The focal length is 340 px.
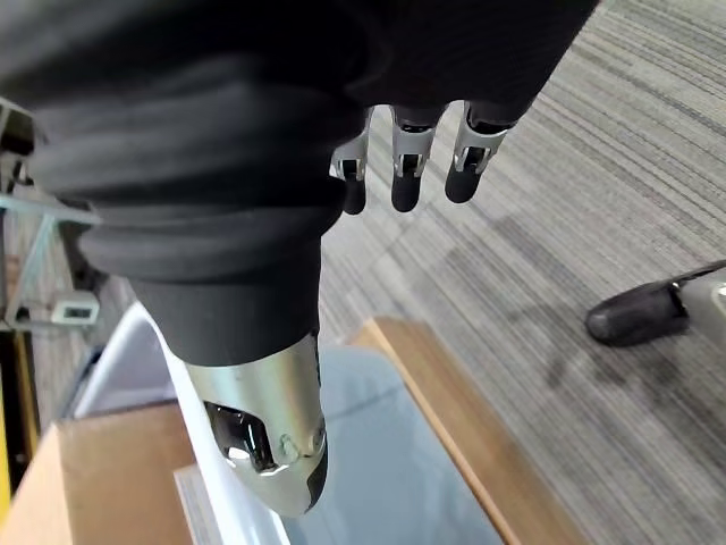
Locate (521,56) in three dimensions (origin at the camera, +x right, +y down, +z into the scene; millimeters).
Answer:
(35, -49, 73)

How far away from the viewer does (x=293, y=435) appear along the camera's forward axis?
0.068m

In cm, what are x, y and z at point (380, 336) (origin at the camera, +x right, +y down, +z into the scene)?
(4.4, 8.6, 57.9)

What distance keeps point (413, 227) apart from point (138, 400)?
0.547 m

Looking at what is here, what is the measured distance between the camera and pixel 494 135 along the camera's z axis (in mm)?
134

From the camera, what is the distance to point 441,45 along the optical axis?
2.53 inches

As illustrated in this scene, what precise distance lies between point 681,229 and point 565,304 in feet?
0.580

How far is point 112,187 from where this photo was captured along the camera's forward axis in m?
0.046

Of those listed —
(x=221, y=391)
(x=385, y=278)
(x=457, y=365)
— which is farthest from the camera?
(x=385, y=278)

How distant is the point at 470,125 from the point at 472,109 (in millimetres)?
12

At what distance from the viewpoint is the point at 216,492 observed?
7.19 inches

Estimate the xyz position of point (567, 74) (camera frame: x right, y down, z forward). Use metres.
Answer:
(0.358, -0.353, 0.579)

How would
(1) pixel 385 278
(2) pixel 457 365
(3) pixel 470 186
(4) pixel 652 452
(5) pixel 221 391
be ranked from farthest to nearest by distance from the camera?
(1) pixel 385 278 → (2) pixel 457 365 → (4) pixel 652 452 → (3) pixel 470 186 → (5) pixel 221 391

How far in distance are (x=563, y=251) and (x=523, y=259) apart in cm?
5.8

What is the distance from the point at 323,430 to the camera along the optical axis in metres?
0.078

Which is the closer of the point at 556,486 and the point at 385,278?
the point at 556,486

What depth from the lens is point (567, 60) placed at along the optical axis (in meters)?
0.583

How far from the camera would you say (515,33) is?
2.66 inches

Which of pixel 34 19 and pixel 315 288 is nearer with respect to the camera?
pixel 34 19

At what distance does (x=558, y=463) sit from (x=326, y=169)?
2.053 ft

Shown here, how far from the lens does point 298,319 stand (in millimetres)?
63

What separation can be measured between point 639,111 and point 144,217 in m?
0.707

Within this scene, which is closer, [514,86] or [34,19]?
[34,19]
